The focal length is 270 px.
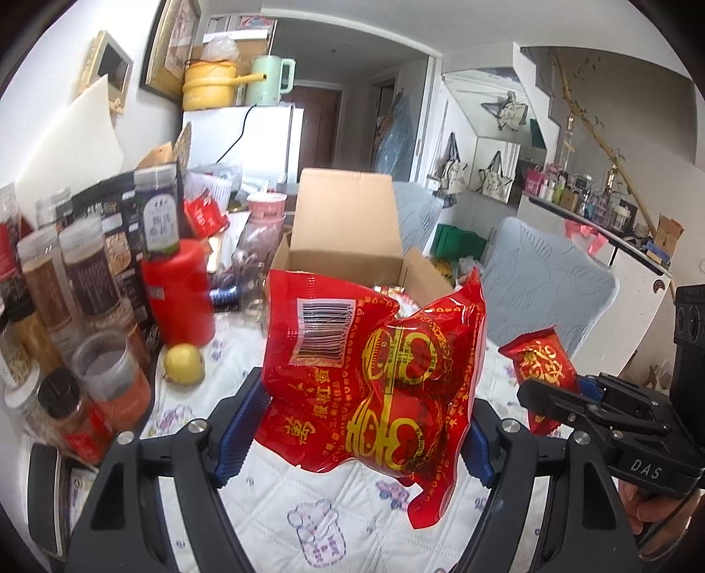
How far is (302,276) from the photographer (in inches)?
3.72

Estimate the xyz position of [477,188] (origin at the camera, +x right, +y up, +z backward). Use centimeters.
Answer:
(118.5, 102.8, -219.0)

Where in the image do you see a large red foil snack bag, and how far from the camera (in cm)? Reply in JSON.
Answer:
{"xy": [375, 379], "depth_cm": 8.9}

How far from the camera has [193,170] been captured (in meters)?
0.551

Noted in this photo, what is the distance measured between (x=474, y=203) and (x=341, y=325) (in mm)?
2568

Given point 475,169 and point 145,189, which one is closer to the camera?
point 145,189

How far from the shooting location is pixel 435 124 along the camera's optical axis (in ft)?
5.655

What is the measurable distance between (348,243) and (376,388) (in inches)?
18.50

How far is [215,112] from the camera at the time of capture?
77.1 centimetres

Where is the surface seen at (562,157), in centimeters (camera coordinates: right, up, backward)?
(157.9, 105.0, -133.9)

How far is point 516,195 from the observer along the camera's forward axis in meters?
2.279

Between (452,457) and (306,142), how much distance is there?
410.1 cm

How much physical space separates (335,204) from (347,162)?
3144mm

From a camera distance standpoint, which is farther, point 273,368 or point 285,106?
point 285,106

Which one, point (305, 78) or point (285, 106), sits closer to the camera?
point (285, 106)

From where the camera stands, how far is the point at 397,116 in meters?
1.952

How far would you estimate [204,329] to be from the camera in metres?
0.369

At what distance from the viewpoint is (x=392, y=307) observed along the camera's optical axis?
0.332 feet
